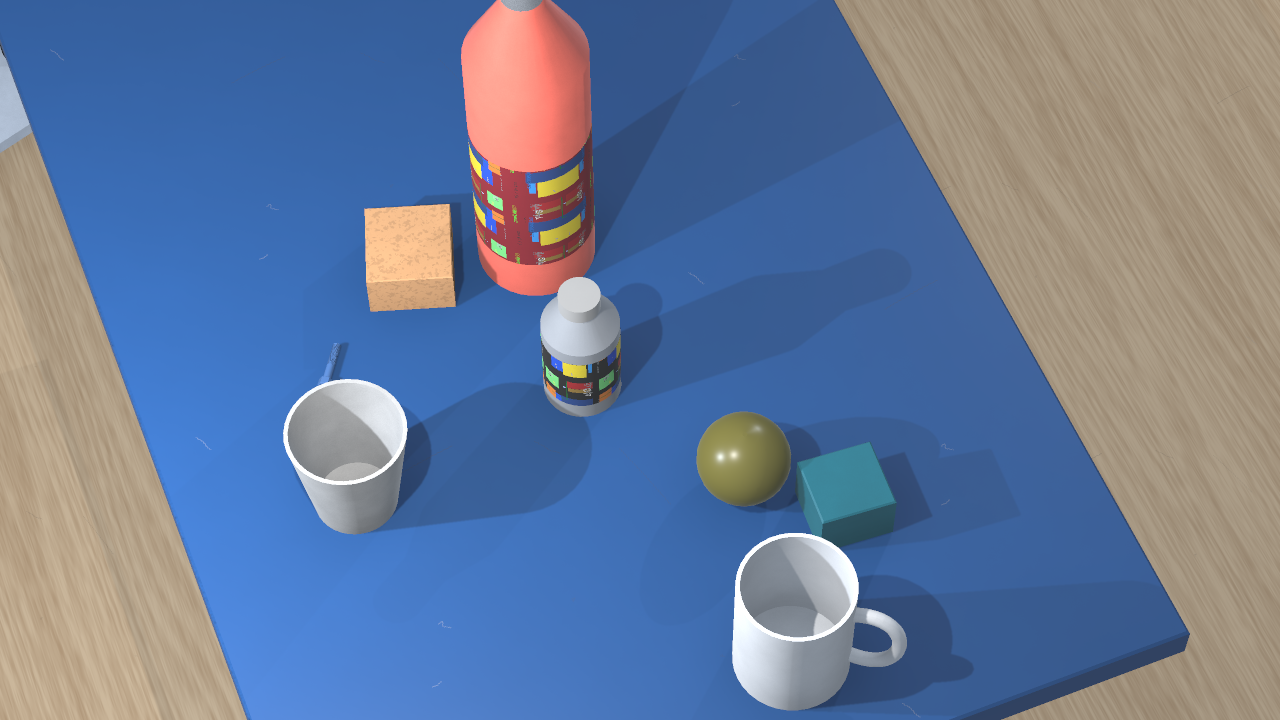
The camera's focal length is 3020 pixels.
The bolt located at (330,364) appears at a camera distance of 2.2 metres.
Measured from the camera, the point at (407,173) is 2.3 metres away.
The distance from the camera to the bottle located at (581,349) is 2.1 metres.
From where the picture was taken, the box located at (409,257) is about 2.2 metres away.
The distance from the camera to the cup located at (348,452) is 2.1 metres.
Looking at the point at (836,687) and the point at (1067,292), what sits nearer the lens is the point at (836,687).
A straight line from the bolt located at (330,364) to the box located at (409,257) would be 0.1 metres long.
Between the cup located at (348,452) and the point at (801,534), the distance is 0.3 metres.
